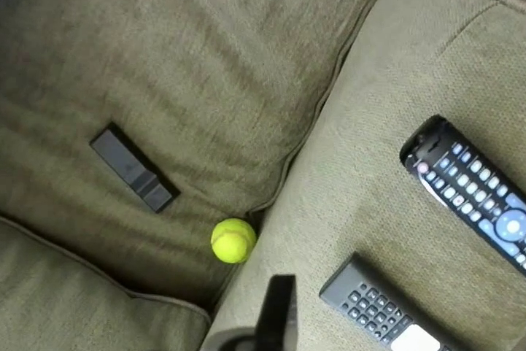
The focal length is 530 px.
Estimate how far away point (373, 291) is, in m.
0.459
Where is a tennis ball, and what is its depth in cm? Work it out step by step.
Position in the image: (234, 241)
Edge pixels: (220, 260), (243, 220)
Size in the image = sqrt((243 - 220)^2 + (260 - 220)^2) = 46 px
Real size: about 6.6 cm
Depth = focal length * real size / size in the image = 530 * 6.6 / 46 = 76.0 cm
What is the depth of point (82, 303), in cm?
68.2
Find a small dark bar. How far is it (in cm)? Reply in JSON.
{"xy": [130, 165], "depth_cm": 74.5}
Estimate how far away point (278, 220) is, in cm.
59.5
